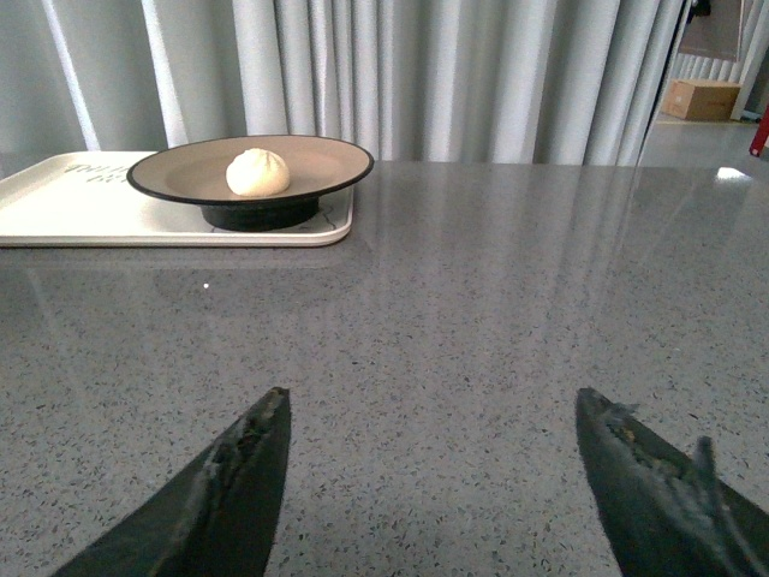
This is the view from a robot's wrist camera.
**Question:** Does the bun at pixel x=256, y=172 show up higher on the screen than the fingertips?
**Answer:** Yes.

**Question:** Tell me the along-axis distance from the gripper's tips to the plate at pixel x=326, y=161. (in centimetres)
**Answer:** That'd be 44 centimetres.

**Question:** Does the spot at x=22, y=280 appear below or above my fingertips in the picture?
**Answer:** In the picture, the spot at x=22, y=280 is above the fingertips.

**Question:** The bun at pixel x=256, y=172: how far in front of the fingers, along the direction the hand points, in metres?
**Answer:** 0.35 metres forward.

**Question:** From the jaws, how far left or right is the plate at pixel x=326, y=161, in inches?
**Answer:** Roughly 3 inches to the left.

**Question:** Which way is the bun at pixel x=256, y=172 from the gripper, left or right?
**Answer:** Confirmed: left.

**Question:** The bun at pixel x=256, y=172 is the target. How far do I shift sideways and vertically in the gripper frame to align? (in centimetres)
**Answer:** Move 13 centimetres to the left and 5 centimetres down.

